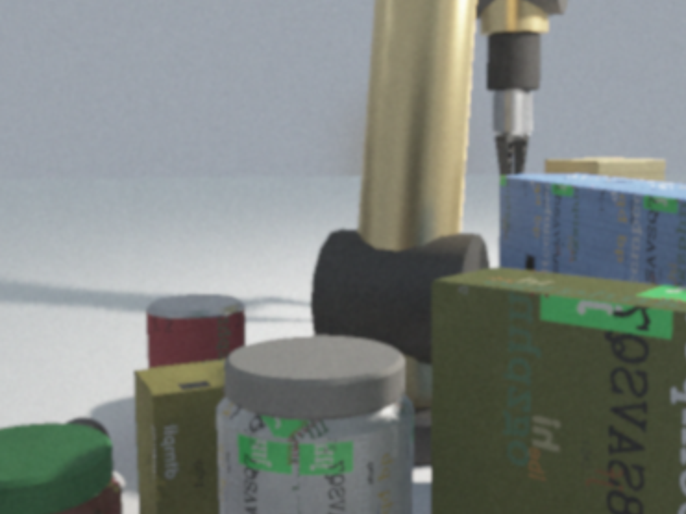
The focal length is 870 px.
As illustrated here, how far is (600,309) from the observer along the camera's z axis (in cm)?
26.6

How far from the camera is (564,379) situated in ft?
0.91

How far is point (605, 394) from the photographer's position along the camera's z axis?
0.880 ft

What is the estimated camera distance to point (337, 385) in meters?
0.30

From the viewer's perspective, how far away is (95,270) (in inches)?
60.16

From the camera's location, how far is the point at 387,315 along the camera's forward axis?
0.62m
